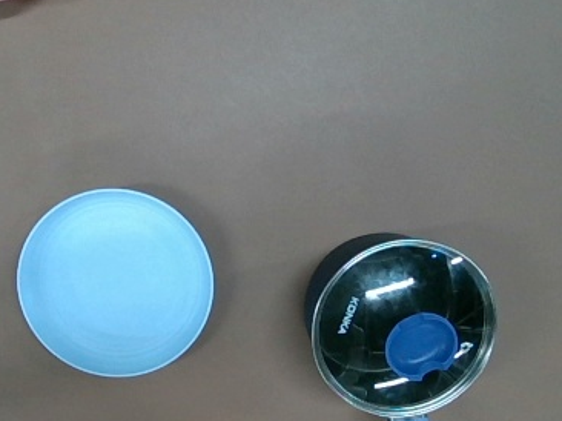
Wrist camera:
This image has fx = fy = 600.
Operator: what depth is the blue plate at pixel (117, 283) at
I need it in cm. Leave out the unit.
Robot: 62.6
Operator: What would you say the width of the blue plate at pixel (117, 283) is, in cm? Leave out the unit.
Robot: 20.0
